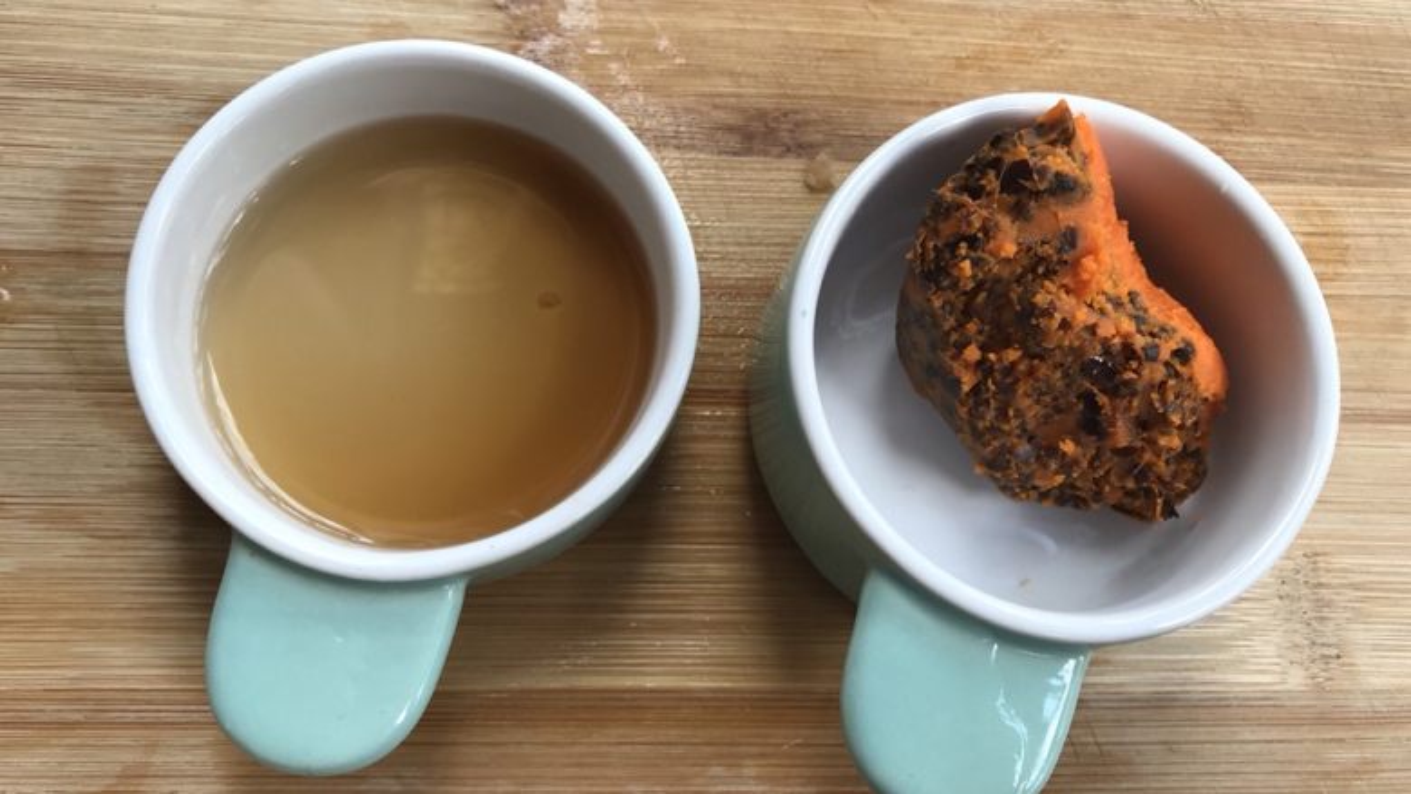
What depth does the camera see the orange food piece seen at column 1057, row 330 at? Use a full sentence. From where the picture was taken, the orange food piece seen at column 1057, row 330 is about 0.317 metres away.
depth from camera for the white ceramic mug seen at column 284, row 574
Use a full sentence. The distance from the camera to the white ceramic mug seen at column 284, row 574 is 0.300 metres.
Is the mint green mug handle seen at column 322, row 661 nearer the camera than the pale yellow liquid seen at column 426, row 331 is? yes
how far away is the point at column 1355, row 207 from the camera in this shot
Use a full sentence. From the viewpoint of this photo, the point at column 1355, row 207 is 0.379 metres away.
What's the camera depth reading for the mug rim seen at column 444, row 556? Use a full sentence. Looking through the camera, the mug rim seen at column 444, row 556 is about 0.298 metres away.
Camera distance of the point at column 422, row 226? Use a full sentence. The camera depth at the point at column 422, row 226 is 0.348 metres.
